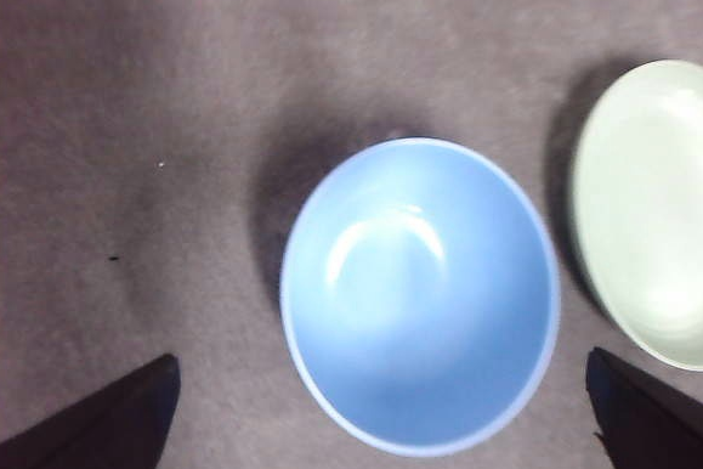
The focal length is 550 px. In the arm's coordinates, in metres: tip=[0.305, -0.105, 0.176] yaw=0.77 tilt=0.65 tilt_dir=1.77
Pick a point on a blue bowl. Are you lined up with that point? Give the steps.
Blue bowl: pixel (420, 294)
Spot straight below the gripper: (291, 352)
Offset right in the picture ≈ 0.079 m
Offset up in the picture ≈ 0.027 m
Picture right, in the arm's axes = (cos(yaw), sin(yaw)) = (cos(0.77), sin(0.77)) = (0.718, 0.696)
Picture up, in the arm's axes = (-sin(yaw), cos(yaw)) = (-0.696, 0.718)
Move = offset right × picture right + offset up × picture up = 0.079 × (0.718, 0.696) + 0.027 × (-0.696, 0.718) = (0.038, 0.074) m
Target = tip + move = (0.305, -0.105) + (0.038, 0.074) = (0.343, -0.031) m
Distance to move = √(0.038² + 0.074²) = 0.083 m
Lined up (within 0.02 m)? 0.083 ≥ 0.02, so no
